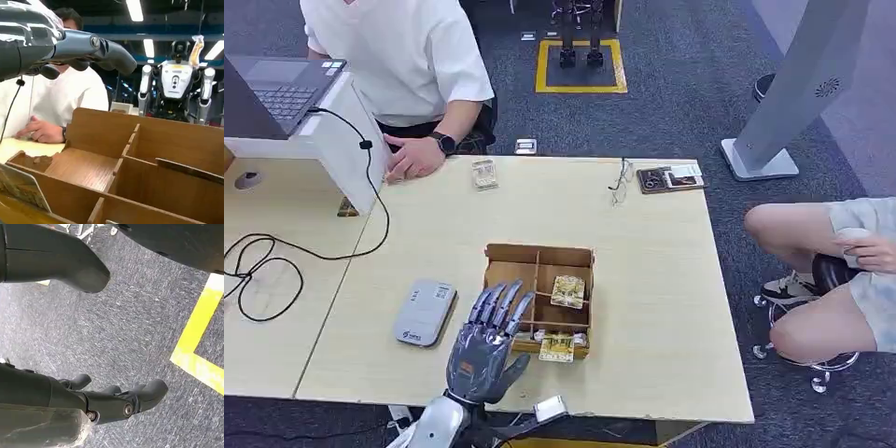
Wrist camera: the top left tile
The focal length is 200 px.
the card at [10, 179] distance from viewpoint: 4.6 in
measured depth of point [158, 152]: 9.9 in
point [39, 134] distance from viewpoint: 22.2 in
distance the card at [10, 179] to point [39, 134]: 18.6 in
